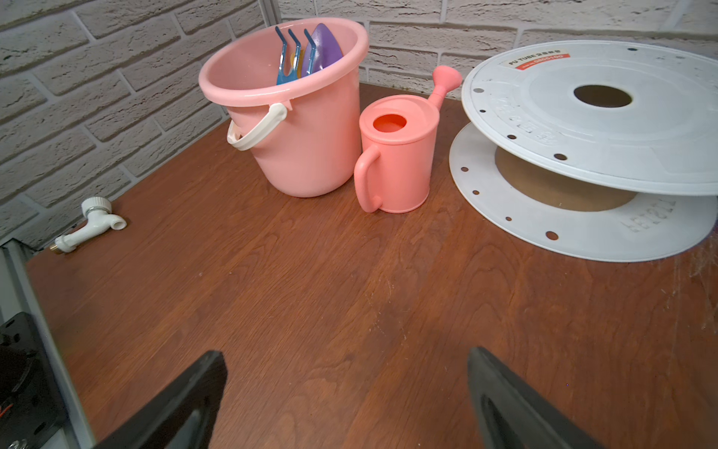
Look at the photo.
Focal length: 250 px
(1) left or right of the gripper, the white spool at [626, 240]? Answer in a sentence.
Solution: The white spool at [626, 240] is positioned to the gripper's right.
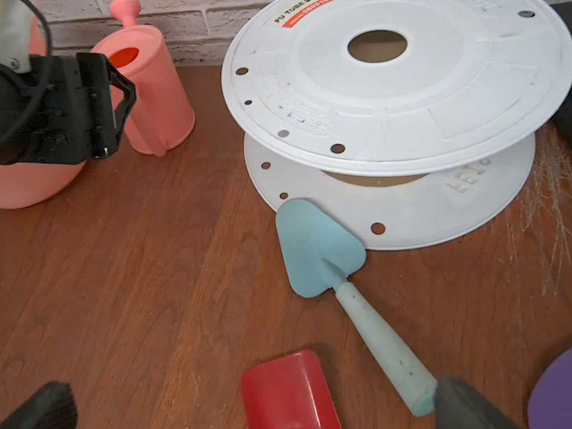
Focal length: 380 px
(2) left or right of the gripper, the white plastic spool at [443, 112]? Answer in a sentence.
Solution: The white plastic spool at [443, 112] is positioned to the gripper's right.
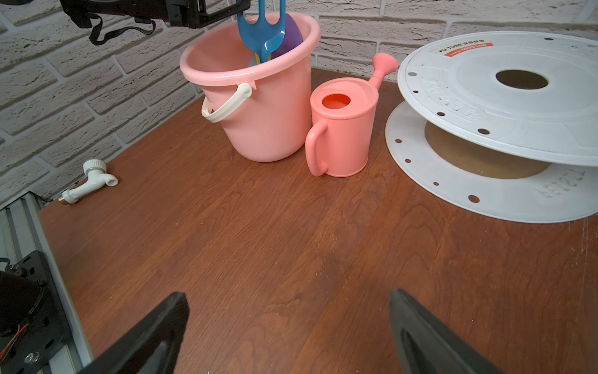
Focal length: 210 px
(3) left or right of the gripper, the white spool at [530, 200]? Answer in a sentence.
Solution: The white spool at [530, 200] is positioned to the gripper's right.
